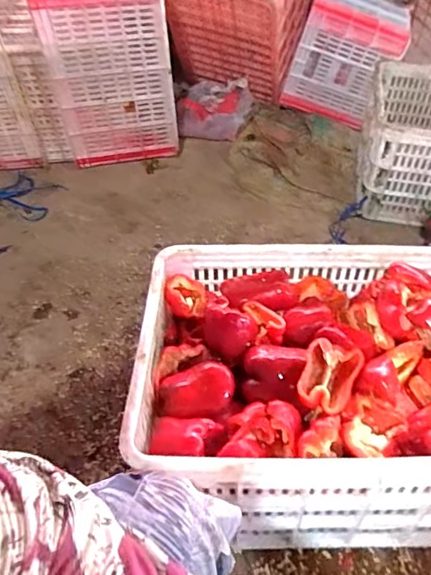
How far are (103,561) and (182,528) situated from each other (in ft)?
0.238

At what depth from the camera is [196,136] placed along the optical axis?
1372 millimetres

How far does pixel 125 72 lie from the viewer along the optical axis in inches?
44.28

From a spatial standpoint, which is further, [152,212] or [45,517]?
[152,212]

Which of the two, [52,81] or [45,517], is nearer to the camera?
[45,517]

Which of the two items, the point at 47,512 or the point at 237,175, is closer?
the point at 47,512

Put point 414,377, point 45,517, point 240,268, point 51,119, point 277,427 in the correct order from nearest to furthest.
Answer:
1. point 45,517
2. point 277,427
3. point 414,377
4. point 240,268
5. point 51,119

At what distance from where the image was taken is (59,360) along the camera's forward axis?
0.985m

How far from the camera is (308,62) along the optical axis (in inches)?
50.44

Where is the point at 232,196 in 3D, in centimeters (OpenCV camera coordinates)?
(4.7, -25.3, 127.2)

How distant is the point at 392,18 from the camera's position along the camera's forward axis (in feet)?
3.825

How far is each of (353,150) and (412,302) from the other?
75.5 centimetres

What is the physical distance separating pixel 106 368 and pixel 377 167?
74.1cm

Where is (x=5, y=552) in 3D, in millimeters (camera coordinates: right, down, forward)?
(-107, 134, 274)

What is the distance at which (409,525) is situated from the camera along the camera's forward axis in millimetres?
688

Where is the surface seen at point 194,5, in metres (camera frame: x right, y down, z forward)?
(-0.056, -0.748, 1.175)

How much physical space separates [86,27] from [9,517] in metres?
1.045

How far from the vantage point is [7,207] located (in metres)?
1.231

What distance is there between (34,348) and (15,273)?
0.208 m

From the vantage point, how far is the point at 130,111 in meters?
1.215

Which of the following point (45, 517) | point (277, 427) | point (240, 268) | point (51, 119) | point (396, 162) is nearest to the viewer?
point (45, 517)

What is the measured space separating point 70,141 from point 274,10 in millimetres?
635

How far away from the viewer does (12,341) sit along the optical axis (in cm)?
101.3
